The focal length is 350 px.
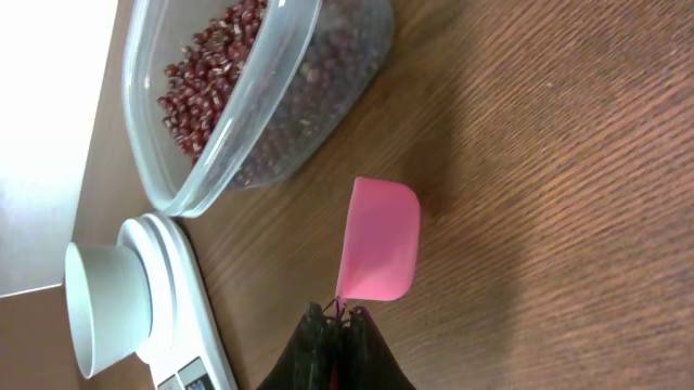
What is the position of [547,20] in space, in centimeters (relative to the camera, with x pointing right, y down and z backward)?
(7.0, -6.0, -12.1)

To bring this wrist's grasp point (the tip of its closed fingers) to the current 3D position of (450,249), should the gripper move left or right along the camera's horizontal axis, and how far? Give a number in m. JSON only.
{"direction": "right", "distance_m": 0.046}

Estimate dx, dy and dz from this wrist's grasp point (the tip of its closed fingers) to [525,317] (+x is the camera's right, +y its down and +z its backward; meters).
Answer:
(0.068, 0.012, -0.037)

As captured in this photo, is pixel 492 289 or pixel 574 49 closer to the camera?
pixel 574 49

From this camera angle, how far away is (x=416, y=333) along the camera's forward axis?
0.165 metres

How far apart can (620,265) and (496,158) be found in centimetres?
5.3

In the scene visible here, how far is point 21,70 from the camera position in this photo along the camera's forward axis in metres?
0.483

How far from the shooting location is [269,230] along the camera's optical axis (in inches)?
9.68

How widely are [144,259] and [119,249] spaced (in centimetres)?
2.7

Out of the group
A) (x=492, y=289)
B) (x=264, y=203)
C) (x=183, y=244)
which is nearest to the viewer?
(x=492, y=289)

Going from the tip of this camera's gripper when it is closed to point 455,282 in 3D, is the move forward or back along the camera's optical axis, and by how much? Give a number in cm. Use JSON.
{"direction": "forward", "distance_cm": 5.5}

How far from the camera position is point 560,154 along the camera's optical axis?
0.395 feet

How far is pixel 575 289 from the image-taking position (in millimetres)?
120

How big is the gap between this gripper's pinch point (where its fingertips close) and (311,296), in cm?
12.8

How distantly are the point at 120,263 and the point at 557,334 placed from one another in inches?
12.86

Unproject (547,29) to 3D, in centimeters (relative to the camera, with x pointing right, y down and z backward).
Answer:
(7.0, -5.7, -12.1)

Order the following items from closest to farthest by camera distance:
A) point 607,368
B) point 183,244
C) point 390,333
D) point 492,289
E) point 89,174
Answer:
point 607,368 → point 492,289 → point 390,333 → point 183,244 → point 89,174

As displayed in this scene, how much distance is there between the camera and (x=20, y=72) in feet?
1.588

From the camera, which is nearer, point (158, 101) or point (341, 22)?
point (341, 22)

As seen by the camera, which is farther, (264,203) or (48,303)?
(48,303)

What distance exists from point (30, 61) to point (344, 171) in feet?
1.784

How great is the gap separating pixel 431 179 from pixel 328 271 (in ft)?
0.284

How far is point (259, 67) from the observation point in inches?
4.45

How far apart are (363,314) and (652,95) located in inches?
4.16

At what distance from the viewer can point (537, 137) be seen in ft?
0.410

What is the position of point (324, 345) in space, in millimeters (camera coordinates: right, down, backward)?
(-4, 30, -71)

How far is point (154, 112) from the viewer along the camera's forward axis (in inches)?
8.29
